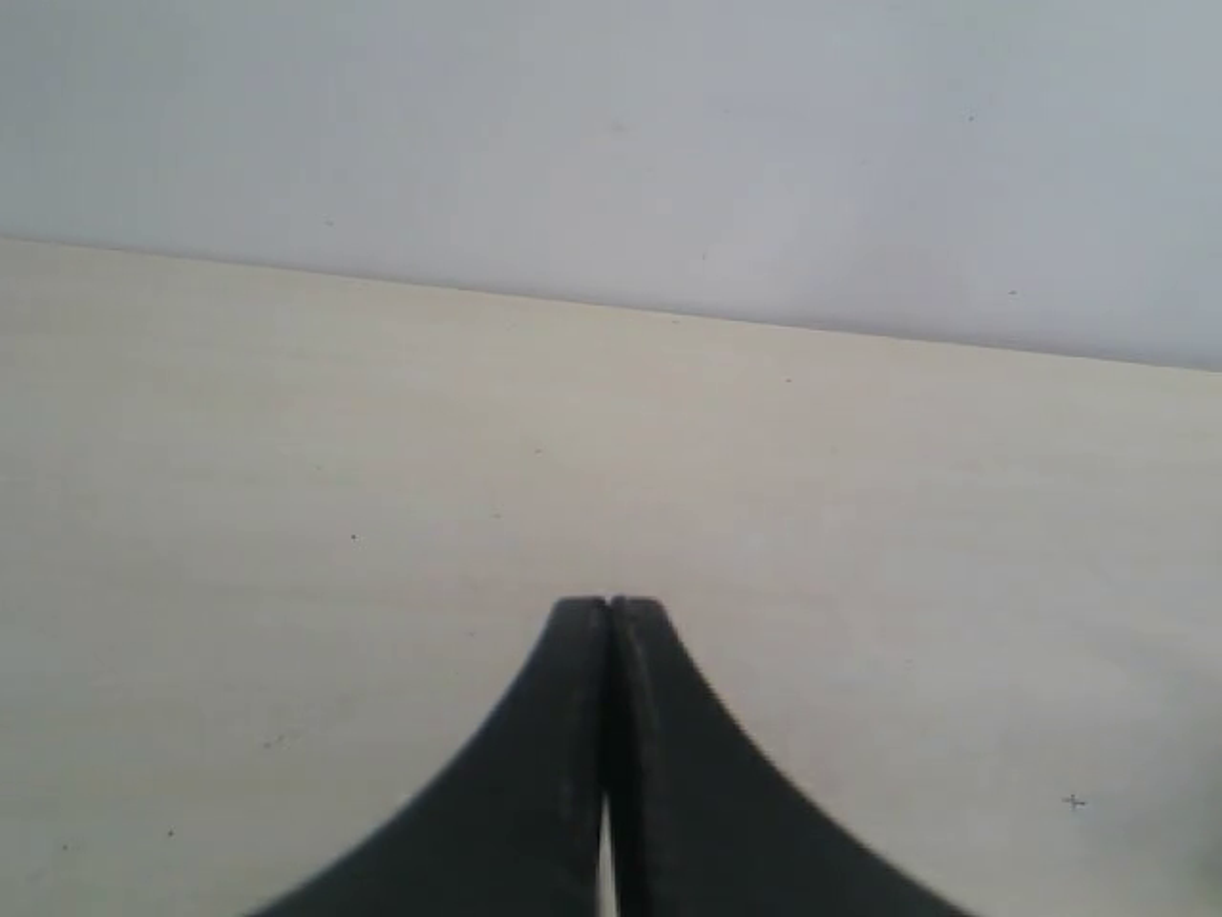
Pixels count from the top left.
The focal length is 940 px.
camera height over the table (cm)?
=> About 31.1 cm.
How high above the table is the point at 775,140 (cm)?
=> About 13.2 cm.
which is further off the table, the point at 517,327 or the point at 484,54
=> The point at 484,54.
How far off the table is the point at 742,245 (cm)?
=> About 5.6 cm.
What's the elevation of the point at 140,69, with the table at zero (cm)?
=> About 11.6 cm.
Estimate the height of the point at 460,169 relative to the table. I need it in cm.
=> About 8.4 cm.
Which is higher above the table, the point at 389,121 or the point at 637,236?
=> The point at 389,121.
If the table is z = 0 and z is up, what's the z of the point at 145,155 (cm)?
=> About 6.5 cm.
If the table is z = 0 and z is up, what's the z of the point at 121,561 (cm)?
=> About 0.0 cm.
